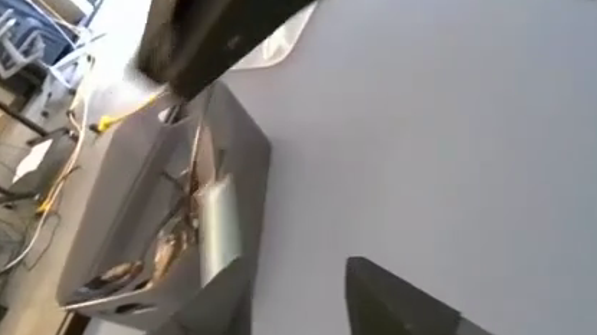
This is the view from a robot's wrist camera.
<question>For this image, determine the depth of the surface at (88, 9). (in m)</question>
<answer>about 3.935 m</answer>
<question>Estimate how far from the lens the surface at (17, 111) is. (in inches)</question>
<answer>about 135.0 in</answer>
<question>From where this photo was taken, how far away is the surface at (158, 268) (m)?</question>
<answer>about 0.367 m</answer>
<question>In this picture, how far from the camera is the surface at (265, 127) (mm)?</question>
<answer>about 444 mm</answer>
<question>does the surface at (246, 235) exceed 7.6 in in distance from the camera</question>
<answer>yes</answer>
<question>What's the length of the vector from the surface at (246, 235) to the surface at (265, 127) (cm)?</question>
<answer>about 13.0 cm</answer>
